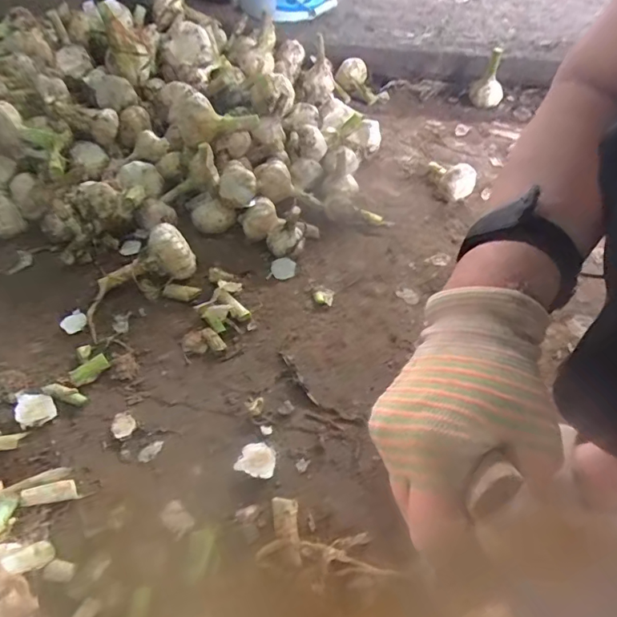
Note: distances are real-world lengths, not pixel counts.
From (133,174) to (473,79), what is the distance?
0.72 m

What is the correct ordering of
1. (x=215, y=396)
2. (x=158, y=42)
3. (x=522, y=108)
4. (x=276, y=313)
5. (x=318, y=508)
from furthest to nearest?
(x=522, y=108) > (x=158, y=42) > (x=276, y=313) > (x=215, y=396) > (x=318, y=508)

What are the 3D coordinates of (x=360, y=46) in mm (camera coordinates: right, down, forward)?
(111, -551, 1031)

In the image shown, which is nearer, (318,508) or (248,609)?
(248,609)

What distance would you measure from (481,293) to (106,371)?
418mm

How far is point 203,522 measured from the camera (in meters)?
0.42

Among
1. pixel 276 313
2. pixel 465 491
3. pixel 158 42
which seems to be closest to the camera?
pixel 465 491

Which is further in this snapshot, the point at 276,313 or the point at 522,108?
the point at 522,108

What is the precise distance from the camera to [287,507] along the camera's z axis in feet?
1.35

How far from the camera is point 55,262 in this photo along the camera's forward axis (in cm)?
63.4

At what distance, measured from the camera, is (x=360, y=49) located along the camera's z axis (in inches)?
40.17

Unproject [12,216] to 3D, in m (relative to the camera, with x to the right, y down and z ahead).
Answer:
(-0.398, -0.123, 0.657)

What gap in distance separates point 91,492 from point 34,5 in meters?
1.42

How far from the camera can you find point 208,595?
0.37 m

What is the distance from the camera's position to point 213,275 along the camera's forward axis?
0.63 metres

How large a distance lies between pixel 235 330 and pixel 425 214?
0.36m

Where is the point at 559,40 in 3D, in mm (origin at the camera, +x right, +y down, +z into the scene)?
(515, -549, 1002)

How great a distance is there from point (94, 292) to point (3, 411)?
0.18 m

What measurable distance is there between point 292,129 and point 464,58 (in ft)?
1.44

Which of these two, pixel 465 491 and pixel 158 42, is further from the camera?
pixel 158 42

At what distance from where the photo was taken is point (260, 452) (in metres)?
0.46

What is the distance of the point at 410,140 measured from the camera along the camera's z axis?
2.978 ft

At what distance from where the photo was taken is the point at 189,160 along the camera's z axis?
74.5 centimetres
